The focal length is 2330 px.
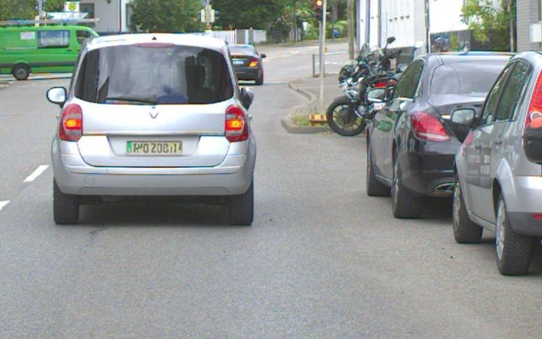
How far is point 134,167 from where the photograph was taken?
1816 centimetres

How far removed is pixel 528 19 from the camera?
48.1 metres

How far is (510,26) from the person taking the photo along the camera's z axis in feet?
159

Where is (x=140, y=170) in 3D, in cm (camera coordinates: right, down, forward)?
(-101, 1, 1815)

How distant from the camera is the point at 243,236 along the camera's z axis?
1821 centimetres

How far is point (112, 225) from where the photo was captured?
19.3 m

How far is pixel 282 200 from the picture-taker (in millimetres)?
22405

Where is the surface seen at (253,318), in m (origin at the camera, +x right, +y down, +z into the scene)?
(-0.10, 0.82, 12.92)

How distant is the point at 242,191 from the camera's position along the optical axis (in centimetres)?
1828

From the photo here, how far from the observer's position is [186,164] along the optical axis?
715 inches

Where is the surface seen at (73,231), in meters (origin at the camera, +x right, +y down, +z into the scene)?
(-1.59, 0.49, 18.73)

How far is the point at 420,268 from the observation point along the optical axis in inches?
620
